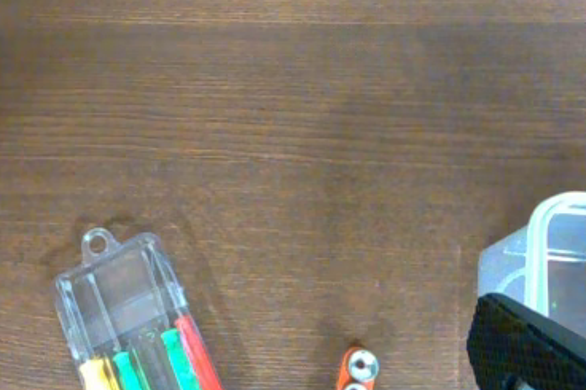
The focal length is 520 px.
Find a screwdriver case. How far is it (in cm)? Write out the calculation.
Pixel: (148, 376)
Edge pixels: (73, 357), (189, 313)
Apparent size = sqrt((189 - 73)^2 + (357 - 313)^2) = 124 px
True size: about 7.4 cm
Distance from the camera = focal length * true size / apparent size = 520 * 7.4 / 124 = 31.0 cm
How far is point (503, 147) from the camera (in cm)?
32.9
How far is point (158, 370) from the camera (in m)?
0.30
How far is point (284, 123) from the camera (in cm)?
34.9
